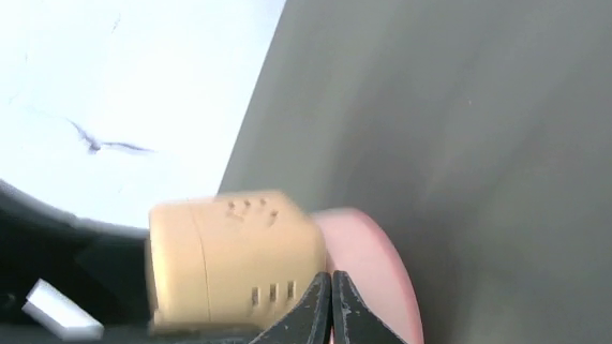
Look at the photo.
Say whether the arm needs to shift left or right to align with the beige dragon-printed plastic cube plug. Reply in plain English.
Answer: To reach the beige dragon-printed plastic cube plug, the hand has to go left.
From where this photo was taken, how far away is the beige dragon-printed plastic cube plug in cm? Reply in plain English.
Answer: The photo places the beige dragon-printed plastic cube plug at a depth of 14.0 centimeters.
